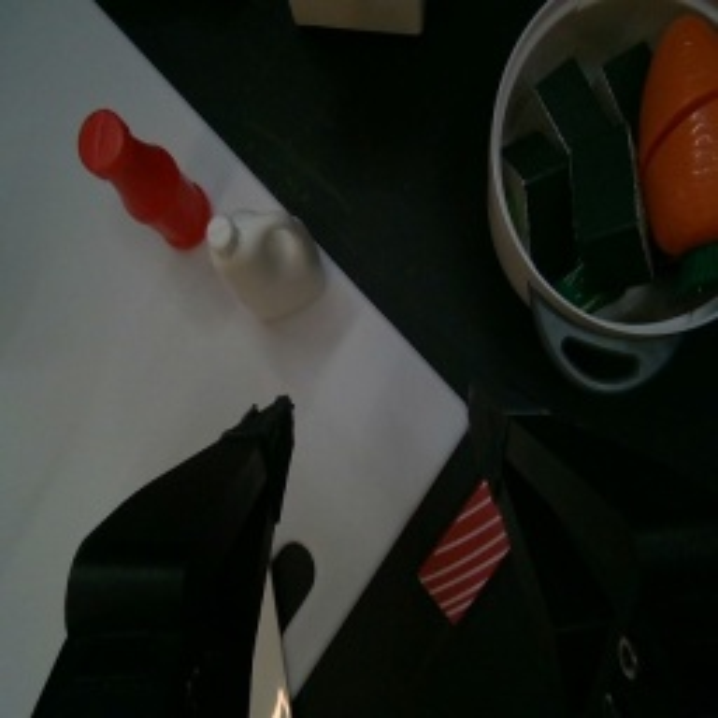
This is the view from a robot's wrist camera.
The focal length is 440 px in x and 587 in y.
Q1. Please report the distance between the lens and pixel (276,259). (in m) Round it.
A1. 0.19

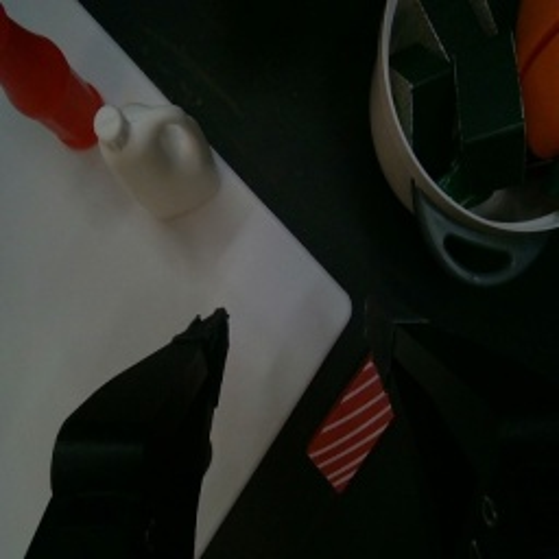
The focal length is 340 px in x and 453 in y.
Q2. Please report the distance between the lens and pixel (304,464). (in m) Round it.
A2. 0.19

